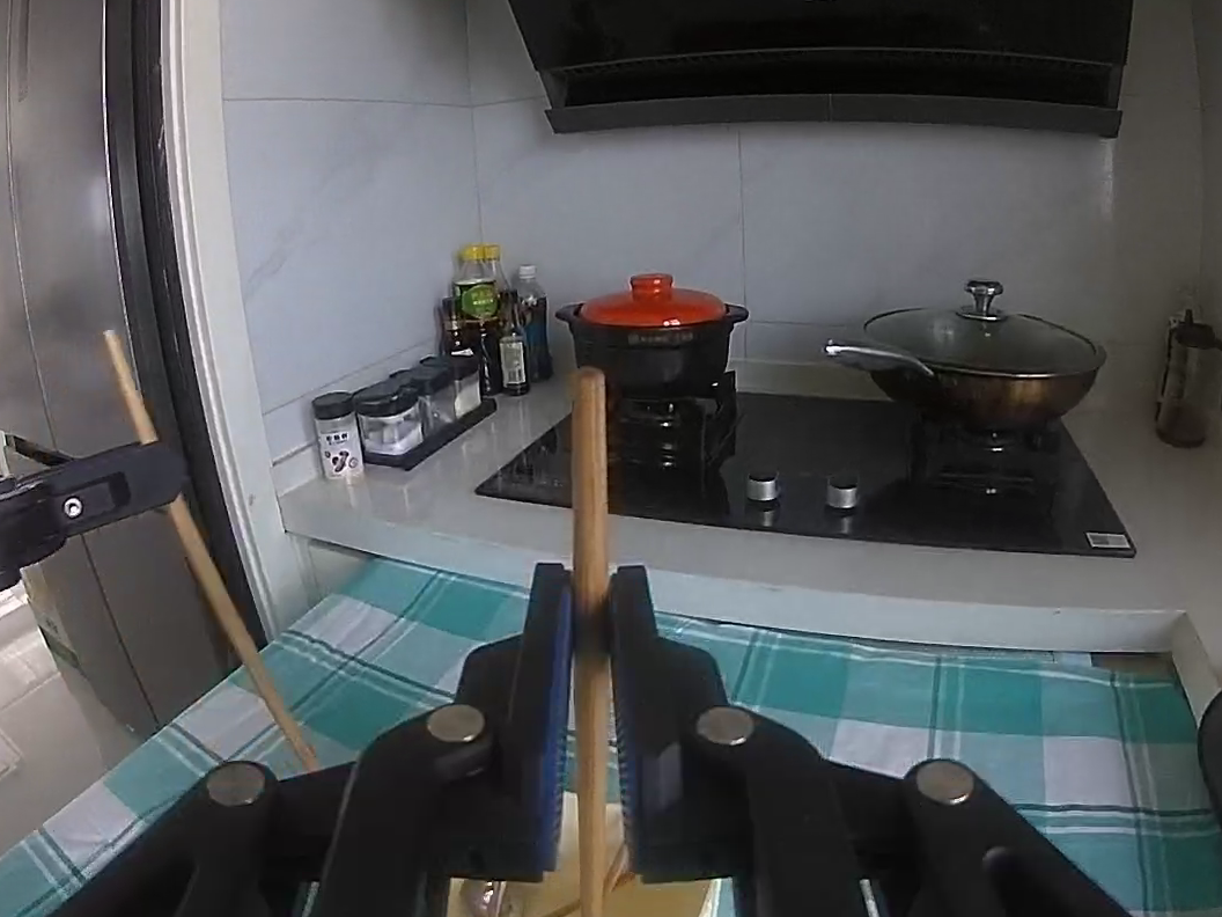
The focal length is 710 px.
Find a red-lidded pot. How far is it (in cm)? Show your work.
Location: (659, 338)
Opposite edges: (580, 304), (725, 370)
Size in the image = sqrt((725 - 580)**2 + (370 - 304)**2) = 159 px
True size ~ 20.5 cm
Distance from the camera = focal length * true size / size in the image = 710 * 20.5 / 159 = 91.5 cm
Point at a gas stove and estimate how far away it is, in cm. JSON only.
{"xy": [691, 469], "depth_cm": 86.0}
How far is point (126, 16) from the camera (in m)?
0.641
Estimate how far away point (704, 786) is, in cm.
7.1
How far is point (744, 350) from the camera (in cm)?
116.3
